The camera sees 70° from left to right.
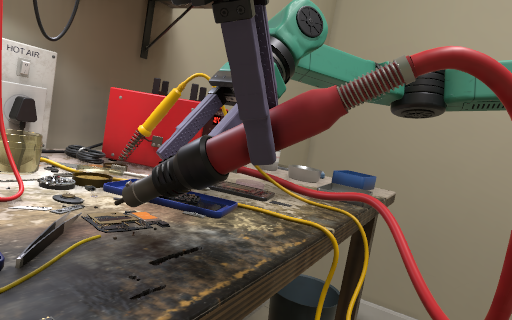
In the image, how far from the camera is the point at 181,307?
0.21m

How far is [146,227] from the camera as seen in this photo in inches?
13.36

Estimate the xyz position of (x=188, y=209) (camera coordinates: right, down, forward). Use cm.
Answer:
(-7.7, 5.7, 42.0)

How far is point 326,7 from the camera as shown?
5.962 ft

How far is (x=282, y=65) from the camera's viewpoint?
0.43m

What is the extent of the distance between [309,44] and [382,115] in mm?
1476

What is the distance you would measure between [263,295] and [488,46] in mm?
1769

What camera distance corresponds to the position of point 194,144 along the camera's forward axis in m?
0.28

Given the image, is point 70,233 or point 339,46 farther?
point 339,46

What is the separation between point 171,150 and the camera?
0.40 metres

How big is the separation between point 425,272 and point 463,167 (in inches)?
20.44

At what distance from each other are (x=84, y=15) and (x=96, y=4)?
0.04m

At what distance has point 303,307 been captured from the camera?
1246 millimetres

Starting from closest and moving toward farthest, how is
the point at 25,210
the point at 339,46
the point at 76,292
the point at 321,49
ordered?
the point at 76,292, the point at 25,210, the point at 321,49, the point at 339,46

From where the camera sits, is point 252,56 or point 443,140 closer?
point 252,56

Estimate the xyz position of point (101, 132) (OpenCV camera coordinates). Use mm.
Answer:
(-338, -60, 805)

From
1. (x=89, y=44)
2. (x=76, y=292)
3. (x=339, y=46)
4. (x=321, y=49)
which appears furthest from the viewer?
(x=339, y=46)

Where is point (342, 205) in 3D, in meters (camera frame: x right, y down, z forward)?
(0.151, 0.079, 0.640)

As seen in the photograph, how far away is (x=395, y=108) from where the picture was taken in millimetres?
632

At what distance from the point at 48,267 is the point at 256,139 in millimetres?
156

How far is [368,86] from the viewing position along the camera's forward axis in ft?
0.77

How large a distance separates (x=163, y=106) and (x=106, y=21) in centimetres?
31.2
